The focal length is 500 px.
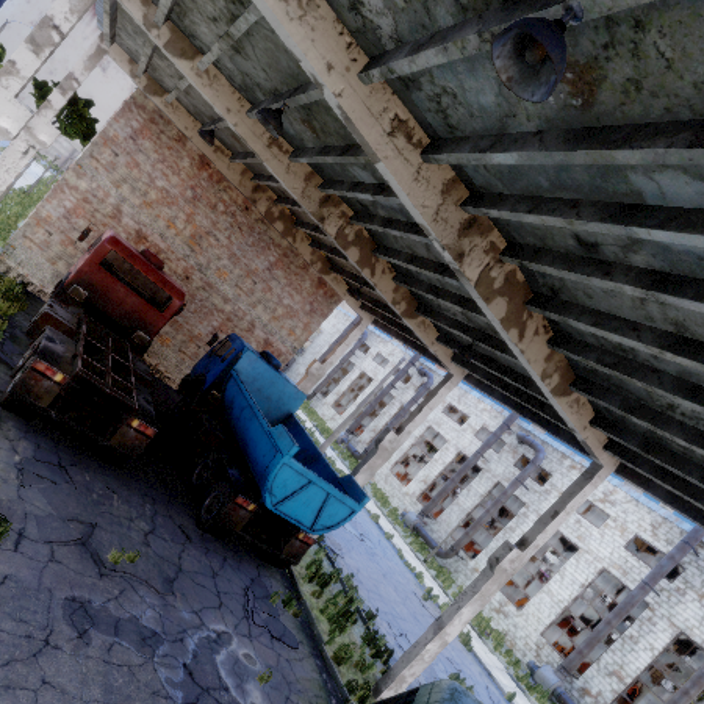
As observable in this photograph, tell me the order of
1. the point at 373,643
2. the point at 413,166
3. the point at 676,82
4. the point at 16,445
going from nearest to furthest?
the point at 676,82 < the point at 413,166 < the point at 16,445 < the point at 373,643

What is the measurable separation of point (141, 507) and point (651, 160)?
10.7 metres

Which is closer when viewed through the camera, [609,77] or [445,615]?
[609,77]

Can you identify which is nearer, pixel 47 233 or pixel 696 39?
pixel 696 39

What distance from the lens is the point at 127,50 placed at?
52.8 feet

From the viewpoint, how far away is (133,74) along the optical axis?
16.6 metres

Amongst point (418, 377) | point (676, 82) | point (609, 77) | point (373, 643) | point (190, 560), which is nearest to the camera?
point (676, 82)

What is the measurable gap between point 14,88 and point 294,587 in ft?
41.3

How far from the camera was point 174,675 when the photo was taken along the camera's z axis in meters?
7.10

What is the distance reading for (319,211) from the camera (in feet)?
42.9

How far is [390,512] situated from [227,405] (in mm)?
21557

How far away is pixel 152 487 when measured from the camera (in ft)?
38.8

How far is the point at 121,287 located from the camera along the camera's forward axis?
50.0ft

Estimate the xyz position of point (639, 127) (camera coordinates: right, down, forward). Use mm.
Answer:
(2354, -1808, 4432)

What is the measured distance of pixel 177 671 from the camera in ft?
23.6

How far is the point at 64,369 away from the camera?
33.5 feet

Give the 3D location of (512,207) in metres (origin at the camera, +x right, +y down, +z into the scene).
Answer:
(2.05, -1.81, 6.76)

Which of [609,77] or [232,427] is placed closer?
[609,77]

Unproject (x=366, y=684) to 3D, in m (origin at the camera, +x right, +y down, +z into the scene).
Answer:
(0.33, 7.70, 10.74)

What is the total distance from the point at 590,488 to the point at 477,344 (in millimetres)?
4578

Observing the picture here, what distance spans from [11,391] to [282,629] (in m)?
7.42

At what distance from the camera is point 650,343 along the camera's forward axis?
6.80 m

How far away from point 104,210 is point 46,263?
2.73 metres
